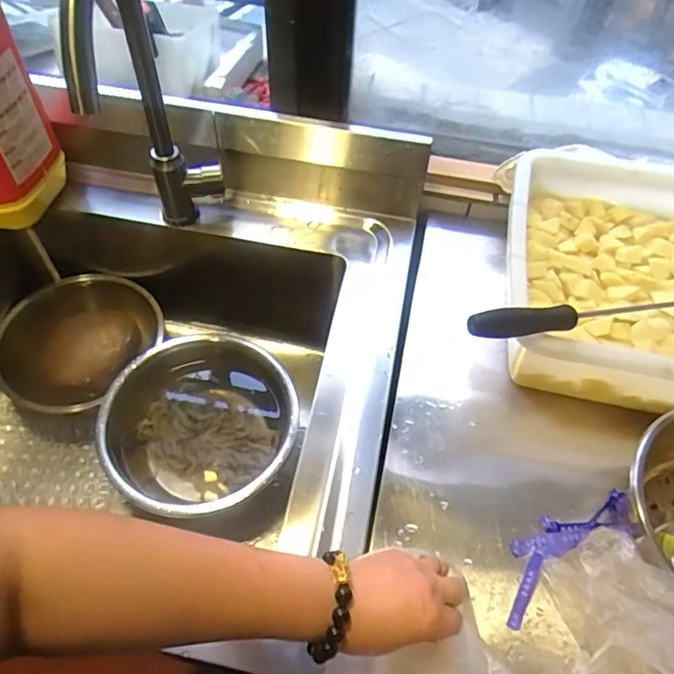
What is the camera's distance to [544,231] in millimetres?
611

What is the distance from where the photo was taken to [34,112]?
23.77 inches

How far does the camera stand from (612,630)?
1.291 ft

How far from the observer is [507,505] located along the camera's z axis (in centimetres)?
72.6

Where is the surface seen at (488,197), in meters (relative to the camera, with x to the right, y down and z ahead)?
(0.201, -0.186, 0.708)

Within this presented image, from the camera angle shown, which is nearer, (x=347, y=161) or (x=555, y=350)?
(x=555, y=350)

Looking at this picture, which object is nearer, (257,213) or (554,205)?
(554,205)

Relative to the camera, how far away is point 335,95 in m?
0.701

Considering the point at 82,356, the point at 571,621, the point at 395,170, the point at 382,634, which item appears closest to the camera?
the point at 382,634

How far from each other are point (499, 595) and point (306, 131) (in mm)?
546

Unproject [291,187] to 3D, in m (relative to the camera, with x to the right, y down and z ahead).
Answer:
(-0.061, -0.200, 0.711)

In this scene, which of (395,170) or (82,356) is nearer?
(395,170)

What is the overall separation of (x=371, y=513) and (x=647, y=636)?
0.783ft

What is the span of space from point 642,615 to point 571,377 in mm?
229

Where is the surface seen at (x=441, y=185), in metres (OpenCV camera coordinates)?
(0.137, -0.199, 0.698)

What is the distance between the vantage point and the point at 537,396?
0.585m

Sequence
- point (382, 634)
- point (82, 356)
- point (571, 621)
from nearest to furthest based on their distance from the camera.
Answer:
point (382, 634) → point (571, 621) → point (82, 356)

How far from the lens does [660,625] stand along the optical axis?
0.368m

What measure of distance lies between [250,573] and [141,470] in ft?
1.421

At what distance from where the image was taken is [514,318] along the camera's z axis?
1.517ft

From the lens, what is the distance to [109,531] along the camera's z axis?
12.28 inches

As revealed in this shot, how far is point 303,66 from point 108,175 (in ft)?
0.978

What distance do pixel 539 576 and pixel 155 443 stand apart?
0.503 metres
